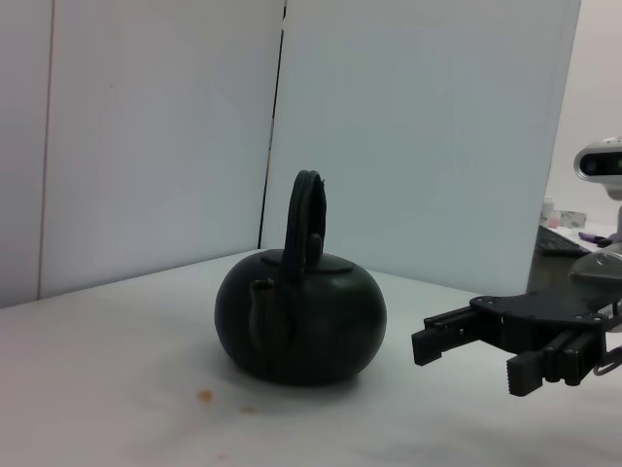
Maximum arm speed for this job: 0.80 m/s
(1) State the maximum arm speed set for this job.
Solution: 0.80 m/s
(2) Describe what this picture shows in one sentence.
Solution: A dark, round kettle with an upright handle sits on a white surface in front of pale panels, with a black robotic gripper to its right.
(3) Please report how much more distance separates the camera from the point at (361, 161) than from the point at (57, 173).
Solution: 11.6 inches.
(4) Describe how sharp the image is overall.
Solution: Slightly soft and grainy
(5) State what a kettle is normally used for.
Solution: Boiling water
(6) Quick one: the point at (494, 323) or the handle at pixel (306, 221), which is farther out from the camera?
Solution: The handle at pixel (306, 221).
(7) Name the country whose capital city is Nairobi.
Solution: Kenya
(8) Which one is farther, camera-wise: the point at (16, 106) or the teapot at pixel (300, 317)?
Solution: The point at (16, 106).
